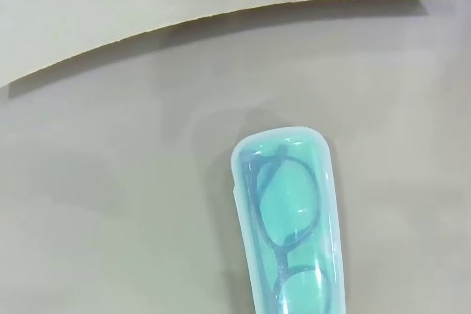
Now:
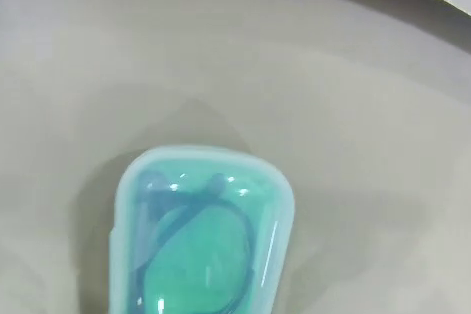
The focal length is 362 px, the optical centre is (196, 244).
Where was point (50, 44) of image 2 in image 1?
[157, 102]
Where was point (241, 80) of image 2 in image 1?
[272, 90]
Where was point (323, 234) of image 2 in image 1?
[354, 164]
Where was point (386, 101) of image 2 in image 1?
[359, 70]
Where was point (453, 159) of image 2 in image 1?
[421, 88]
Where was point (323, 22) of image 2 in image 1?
[304, 40]
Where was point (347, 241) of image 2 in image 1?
[371, 164]
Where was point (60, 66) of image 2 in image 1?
[168, 113]
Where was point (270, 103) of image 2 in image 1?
[292, 97]
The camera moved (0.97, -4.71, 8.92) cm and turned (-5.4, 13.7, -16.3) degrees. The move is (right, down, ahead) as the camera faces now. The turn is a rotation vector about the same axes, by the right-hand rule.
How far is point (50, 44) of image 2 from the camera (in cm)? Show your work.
Same point in image 1: (157, 102)
Lens distortion: too large to triangulate
Depth ≈ 11.5 cm
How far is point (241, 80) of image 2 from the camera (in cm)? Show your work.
Same point in image 1: (272, 90)
Lens distortion: too large to triangulate
Depth ≈ 12.6 cm
